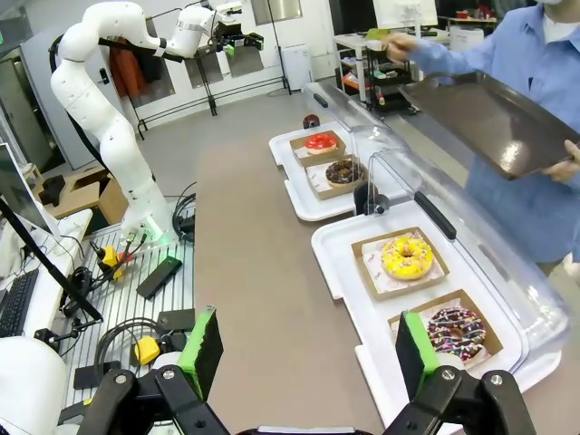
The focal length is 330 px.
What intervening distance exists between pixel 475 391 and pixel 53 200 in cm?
313.8

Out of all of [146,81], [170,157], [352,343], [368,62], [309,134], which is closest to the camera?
[352,343]

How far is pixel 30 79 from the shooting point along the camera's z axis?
9.606 feet

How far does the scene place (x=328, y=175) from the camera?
0.805 metres

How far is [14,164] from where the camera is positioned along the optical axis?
0.688m

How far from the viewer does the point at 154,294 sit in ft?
2.779

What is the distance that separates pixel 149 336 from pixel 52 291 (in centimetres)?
42.0

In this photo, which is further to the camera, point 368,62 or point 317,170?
point 368,62

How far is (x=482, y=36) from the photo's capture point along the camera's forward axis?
7.801 ft

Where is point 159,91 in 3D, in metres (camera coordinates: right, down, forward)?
(-1.704, -1.747, 3.818)

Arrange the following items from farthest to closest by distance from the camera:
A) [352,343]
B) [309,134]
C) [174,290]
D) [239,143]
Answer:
[239,143], [309,134], [174,290], [352,343]

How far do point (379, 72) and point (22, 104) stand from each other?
4.763m

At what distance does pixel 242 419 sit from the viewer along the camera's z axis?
1.406 feet

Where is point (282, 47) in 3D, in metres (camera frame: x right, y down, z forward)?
(-0.103, -2.265, 3.759)

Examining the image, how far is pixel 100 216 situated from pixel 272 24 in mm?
3010

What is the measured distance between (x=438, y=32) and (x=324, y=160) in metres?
3.179

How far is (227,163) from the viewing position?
1.020 meters

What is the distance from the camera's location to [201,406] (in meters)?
0.080

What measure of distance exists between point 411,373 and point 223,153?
41.72 inches

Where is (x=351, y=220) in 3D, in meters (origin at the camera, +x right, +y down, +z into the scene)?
(0.125, -0.010, 0.669)

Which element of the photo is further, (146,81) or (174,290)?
(146,81)

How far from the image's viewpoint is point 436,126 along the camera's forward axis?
2.734 meters

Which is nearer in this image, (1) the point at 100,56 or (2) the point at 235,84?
(1) the point at 100,56
